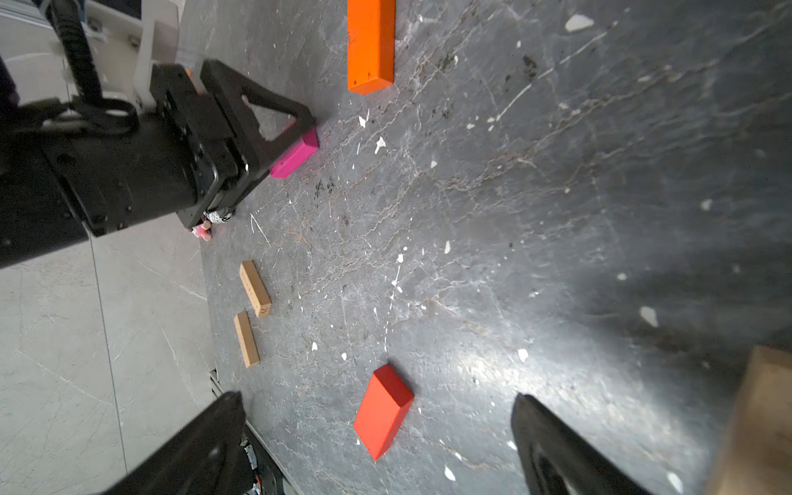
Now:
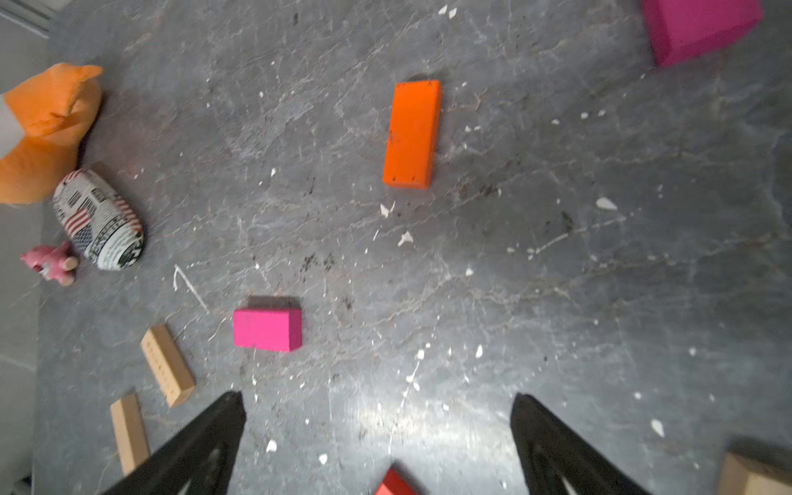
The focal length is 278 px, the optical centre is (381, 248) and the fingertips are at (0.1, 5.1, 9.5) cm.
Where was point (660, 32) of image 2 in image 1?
out of view
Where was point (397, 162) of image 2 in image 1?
[355, 63]
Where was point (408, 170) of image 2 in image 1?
[364, 69]
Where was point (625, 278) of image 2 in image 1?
[605, 121]
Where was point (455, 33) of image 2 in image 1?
out of view
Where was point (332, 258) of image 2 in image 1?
[331, 180]
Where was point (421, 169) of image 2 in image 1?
[375, 62]
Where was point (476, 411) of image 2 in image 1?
[448, 309]
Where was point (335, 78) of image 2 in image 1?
[316, 1]
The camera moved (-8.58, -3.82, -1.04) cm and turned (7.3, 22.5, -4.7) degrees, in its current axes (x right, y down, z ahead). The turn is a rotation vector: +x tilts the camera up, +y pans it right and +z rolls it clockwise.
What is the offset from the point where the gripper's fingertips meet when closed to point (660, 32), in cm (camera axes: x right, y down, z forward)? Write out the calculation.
Same point in image 1: out of view, so can't triangulate
Estimated depth ≈ 13.2 cm
Right of the camera ≈ 13.3 cm
Down from the camera ≈ -9.6 cm
From the fingertips = (right, down, depth) - fingertips = (13.3, -9.6, 13.2) - (0.1, 5.1, 9.5) = (13.2, -14.7, 3.7) cm
Between the fingers? no
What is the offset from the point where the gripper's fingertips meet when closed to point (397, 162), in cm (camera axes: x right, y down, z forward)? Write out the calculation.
Same point in image 1: (355, 63)
Lens distortion: small
Corrected for the turn = (355, 63) rotated by (-7.3, -22.5, 4.7) degrees = (257, 88)
Disparity in x = 257 - 397 = -140 px
Pixels from centre = 257 - 381 = -124 px
Depth = (focal length × move right - pixels from centre × move ahead) / disparity = (278 × (-8.58) - (-124) × (-1.04)) / (-140) = (-2385.24 - 128.96) / (-140) = -2514.2 / (-140) = 18.0 cm
Right of the camera ≈ 1.0 cm
Down from the camera ≈ -5.2 cm
From the fingertips = (right, down, depth) - fingertips = (1.0, -5.2, 18.0) - (0.1, 5.1, 9.5) = (0.9, -10.3, 8.5) cm
Between the fingers? no
